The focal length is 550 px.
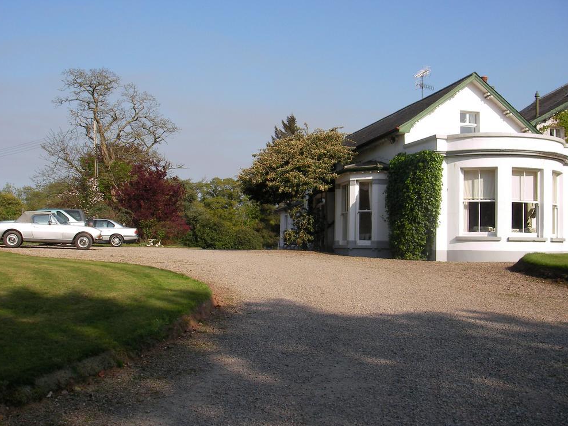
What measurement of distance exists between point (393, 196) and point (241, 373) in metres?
14.3

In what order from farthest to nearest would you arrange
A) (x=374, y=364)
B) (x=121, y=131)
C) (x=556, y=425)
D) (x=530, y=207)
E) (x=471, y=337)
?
(x=121, y=131)
(x=530, y=207)
(x=471, y=337)
(x=374, y=364)
(x=556, y=425)

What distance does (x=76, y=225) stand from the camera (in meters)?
21.3

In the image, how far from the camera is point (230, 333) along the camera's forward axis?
8.04 metres

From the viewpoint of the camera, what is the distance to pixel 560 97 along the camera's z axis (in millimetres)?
26221

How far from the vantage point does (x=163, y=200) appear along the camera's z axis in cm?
3052

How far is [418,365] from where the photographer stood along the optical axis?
633 centimetres

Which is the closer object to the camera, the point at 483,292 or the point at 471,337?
the point at 471,337

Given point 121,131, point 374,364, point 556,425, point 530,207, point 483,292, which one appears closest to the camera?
point 556,425

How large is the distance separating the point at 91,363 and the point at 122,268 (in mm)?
6999

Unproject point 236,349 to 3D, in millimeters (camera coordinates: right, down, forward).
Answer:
(-617, 1779, 7150)

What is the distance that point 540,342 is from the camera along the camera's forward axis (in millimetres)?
7347

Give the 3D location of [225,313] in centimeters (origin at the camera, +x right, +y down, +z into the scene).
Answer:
(-101, 173, 943)

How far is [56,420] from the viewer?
4730mm

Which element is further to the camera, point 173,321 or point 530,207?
point 530,207

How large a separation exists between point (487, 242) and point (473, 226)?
814 mm

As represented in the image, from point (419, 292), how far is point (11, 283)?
784 cm

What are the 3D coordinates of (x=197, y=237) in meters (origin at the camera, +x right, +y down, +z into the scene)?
(-4.45, 1.27, 28.24)

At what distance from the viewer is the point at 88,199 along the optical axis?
38316mm

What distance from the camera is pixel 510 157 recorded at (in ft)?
58.1

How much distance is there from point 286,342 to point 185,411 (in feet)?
8.69

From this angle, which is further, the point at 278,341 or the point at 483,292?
the point at 483,292

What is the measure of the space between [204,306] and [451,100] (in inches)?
625
